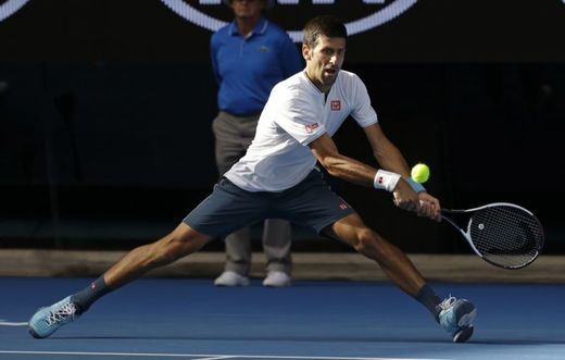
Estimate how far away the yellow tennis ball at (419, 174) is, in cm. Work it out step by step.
Edge pixels: (420, 162), (420, 183)
Actual span ≈ 9.7 cm
Apparent span = 183 − 162 = 21 px
Focal length ≈ 4100 px
Distance from the camera = focal length × actual span / apparent span = 4100 × 9.7 / 21 = 1893.8 cm
